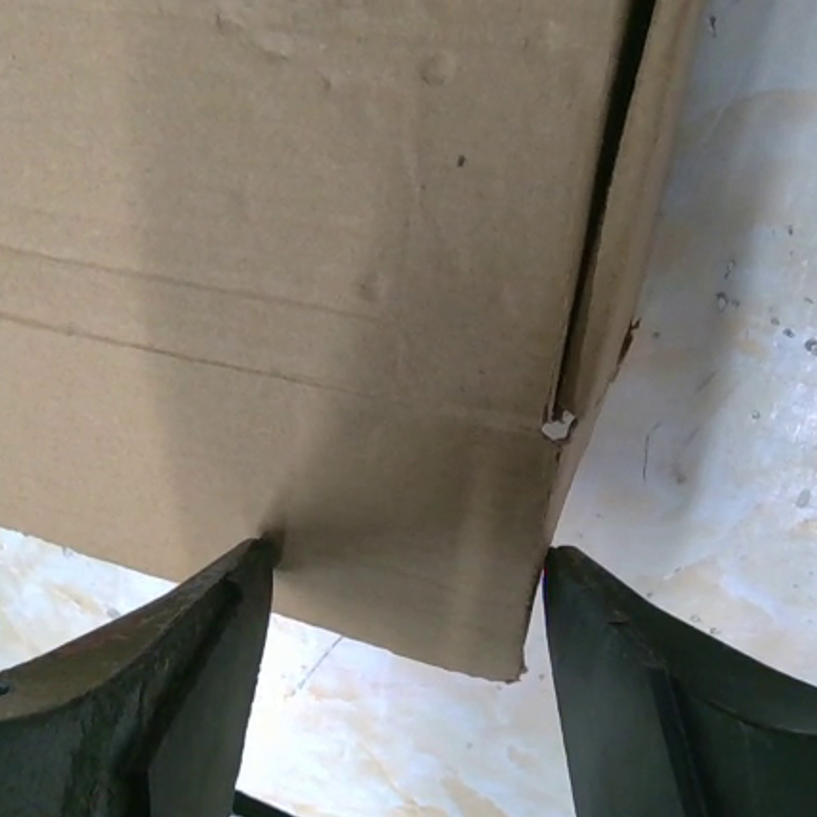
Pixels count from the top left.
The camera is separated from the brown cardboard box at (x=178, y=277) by 126 mm.
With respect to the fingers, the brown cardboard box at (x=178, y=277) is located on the left.
